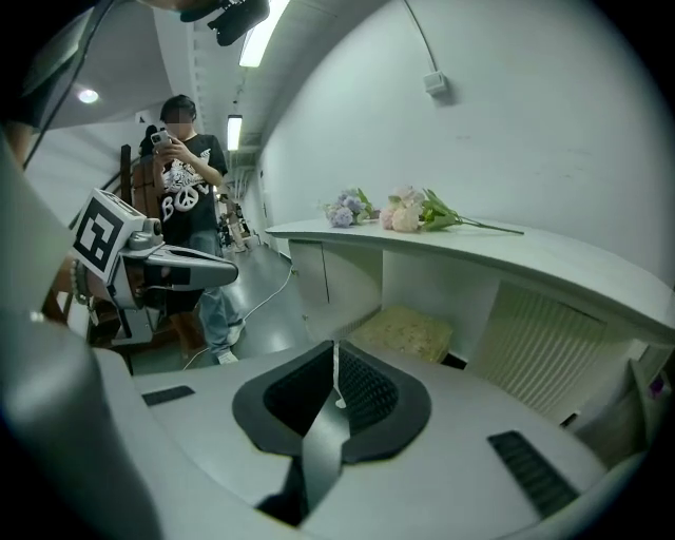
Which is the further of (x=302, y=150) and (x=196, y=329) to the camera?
(x=302, y=150)

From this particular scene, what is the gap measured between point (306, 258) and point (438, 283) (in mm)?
602

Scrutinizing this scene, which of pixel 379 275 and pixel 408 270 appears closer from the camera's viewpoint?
pixel 379 275

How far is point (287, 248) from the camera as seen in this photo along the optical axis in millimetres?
2666

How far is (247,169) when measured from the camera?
3708mm

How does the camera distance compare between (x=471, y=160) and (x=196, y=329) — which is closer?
(x=471, y=160)

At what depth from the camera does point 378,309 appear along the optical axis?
0.695m

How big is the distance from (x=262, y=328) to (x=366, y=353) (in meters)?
1.273

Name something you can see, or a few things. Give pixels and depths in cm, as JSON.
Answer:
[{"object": "stool", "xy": [405, 330], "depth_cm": 46.7}]

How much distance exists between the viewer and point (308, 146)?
4.167 feet

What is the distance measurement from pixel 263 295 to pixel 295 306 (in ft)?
1.609

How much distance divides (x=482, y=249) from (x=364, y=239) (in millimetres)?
170

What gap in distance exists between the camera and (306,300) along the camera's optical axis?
25.04 inches

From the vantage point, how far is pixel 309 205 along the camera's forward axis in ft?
5.059

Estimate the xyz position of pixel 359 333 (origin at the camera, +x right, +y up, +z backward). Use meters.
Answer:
(0.067, -0.218, -0.488)

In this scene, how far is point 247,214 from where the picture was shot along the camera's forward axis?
4655mm

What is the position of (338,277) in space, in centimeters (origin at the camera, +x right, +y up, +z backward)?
(-0.1, -4.1, -54.2)

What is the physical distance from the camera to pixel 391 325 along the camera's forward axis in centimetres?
50.1
